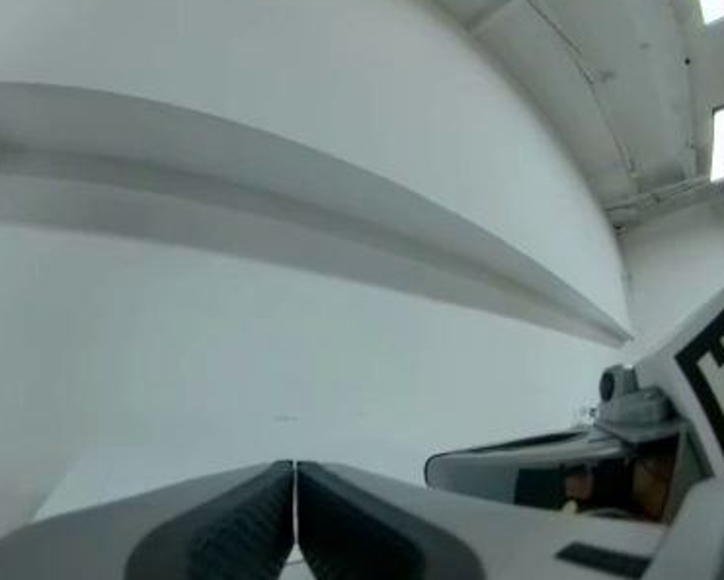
how much farther the surface at (447, 395) is than the surface at (231, 385):
33 cm
the surface at (442, 81) distance from viewpoint:
83 cm
deeper object, the surface at (176, 452) vs the surface at (248, 319):
the surface at (248, 319)
farther target (the surface at (229, 397), the surface at (525, 301)):
the surface at (525, 301)
